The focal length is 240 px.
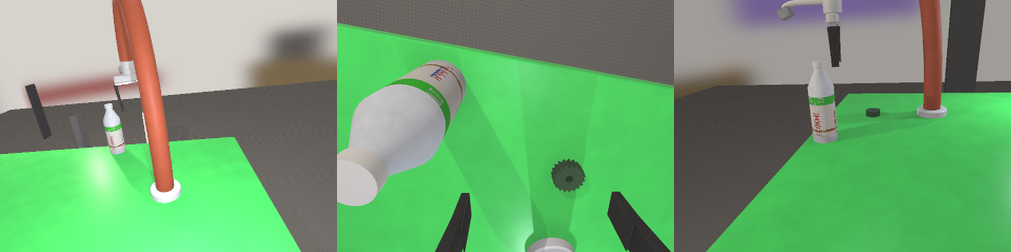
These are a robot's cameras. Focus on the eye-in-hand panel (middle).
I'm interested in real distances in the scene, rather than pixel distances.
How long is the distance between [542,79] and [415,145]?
0.648 ft

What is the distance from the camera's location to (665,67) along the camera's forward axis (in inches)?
43.80

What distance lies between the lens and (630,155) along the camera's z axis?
35.9 cm

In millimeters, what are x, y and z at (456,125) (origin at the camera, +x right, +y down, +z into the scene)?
(-69, 0, 337)

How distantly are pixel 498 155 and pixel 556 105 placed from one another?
113 mm

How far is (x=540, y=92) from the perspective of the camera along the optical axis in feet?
1.043

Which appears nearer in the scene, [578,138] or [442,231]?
[578,138]

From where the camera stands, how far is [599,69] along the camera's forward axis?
1.113 metres

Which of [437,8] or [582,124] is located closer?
[582,124]

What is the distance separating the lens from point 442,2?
99.5 cm

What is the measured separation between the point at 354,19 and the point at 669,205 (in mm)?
1252

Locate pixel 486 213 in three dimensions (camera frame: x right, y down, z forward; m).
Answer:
(-0.032, 0.148, 0.404)

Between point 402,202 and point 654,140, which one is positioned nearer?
point 654,140

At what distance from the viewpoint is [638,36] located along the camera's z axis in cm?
105.6

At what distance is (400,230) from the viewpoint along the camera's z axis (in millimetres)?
419

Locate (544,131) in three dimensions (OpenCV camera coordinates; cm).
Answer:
(5.6, 0.8, 34.1)

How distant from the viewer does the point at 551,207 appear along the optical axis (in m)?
0.400

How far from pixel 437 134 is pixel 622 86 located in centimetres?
25.2

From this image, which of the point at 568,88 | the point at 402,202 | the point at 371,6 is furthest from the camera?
the point at 371,6

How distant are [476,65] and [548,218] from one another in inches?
11.03

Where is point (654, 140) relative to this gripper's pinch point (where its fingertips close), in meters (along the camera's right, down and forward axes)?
(0.194, -0.032, 0.186)

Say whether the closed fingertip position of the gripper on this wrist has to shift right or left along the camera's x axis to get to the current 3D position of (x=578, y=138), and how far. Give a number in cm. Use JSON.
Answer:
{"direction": "right", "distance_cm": 8.3}

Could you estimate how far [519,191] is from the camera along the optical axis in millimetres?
385

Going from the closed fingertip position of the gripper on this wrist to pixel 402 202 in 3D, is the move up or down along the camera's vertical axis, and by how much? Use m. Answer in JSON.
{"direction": "down", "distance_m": 0.073}

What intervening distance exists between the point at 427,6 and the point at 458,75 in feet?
2.895

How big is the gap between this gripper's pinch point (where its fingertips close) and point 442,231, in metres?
0.321

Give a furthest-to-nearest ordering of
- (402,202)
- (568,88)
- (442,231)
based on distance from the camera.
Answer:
1. (442,231)
2. (402,202)
3. (568,88)
